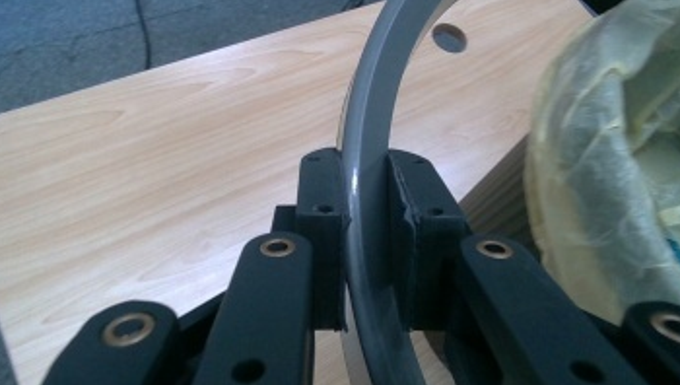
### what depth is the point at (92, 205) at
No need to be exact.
roughly 38 centimetres

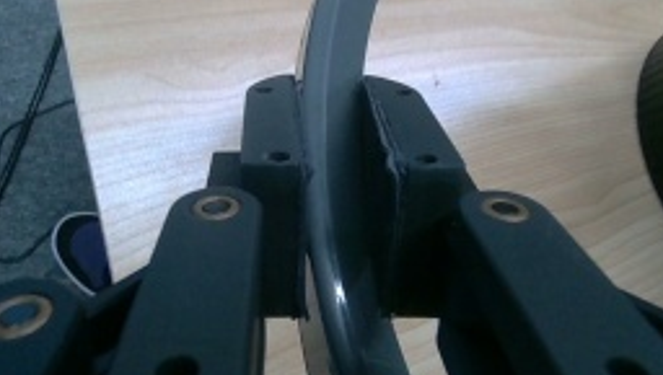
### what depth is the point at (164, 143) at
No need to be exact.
roughly 25 centimetres

